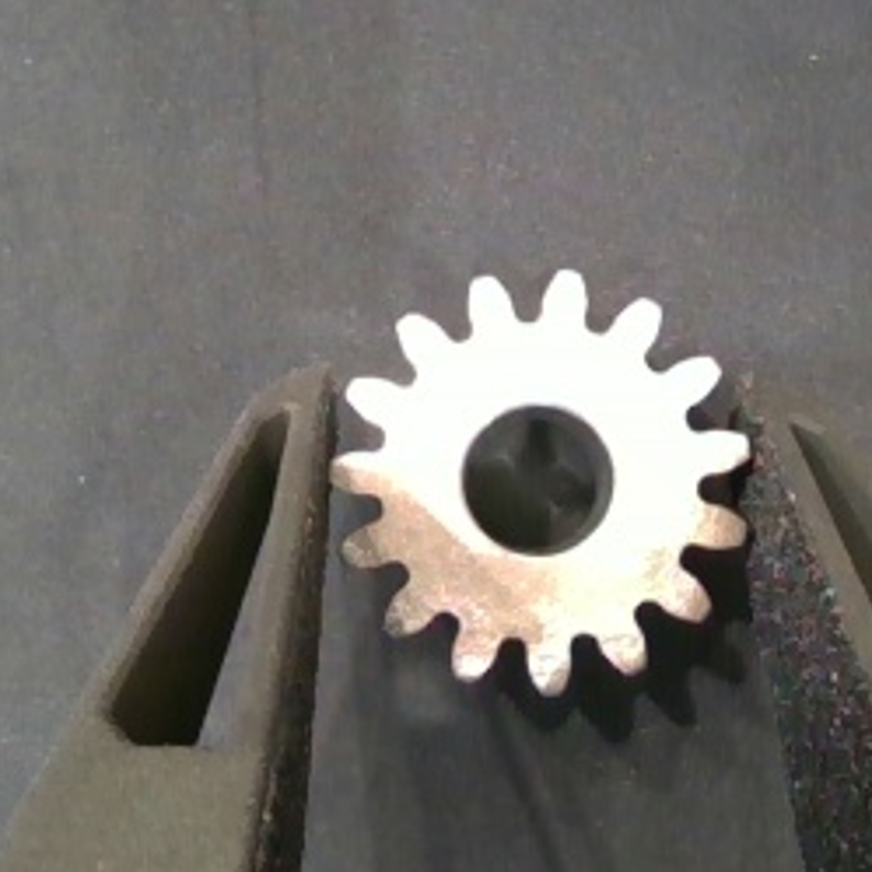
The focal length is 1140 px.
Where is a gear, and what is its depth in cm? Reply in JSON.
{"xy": [541, 464], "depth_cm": 13.2}
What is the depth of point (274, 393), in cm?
11.8
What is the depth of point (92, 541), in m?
0.139
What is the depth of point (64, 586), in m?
0.139
